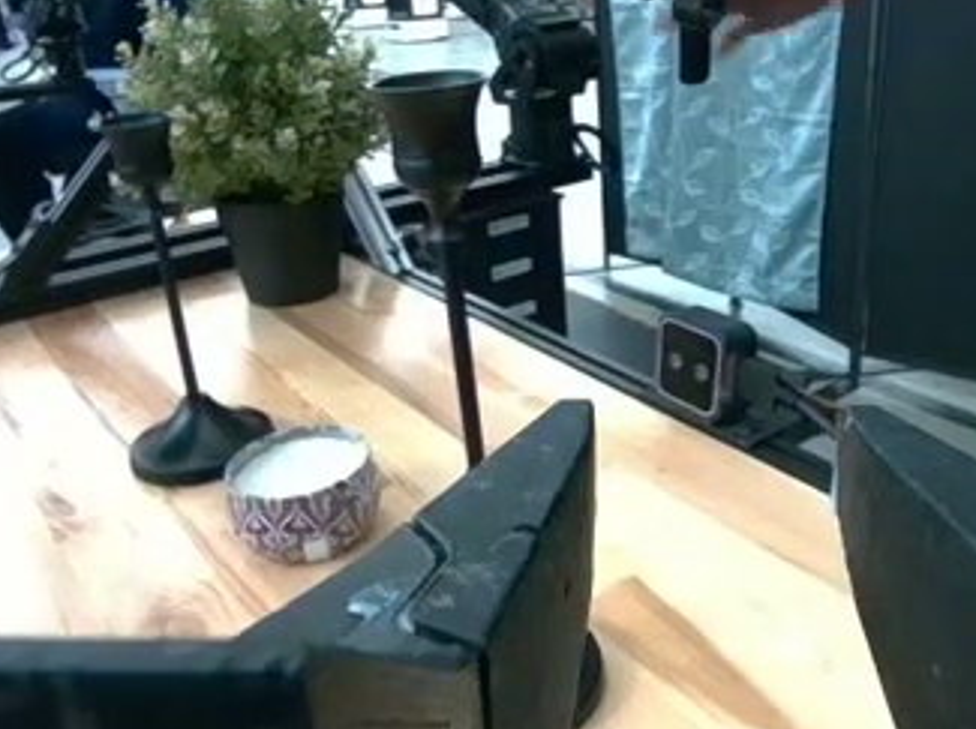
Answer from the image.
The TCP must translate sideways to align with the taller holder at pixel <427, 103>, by 6.4 cm left.
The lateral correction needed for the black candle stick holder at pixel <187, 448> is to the left.
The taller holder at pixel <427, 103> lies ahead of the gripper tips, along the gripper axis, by 16.2 cm.
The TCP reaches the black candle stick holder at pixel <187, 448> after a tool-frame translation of 23.2 cm left, 18.0 cm down and 33.0 cm forward.
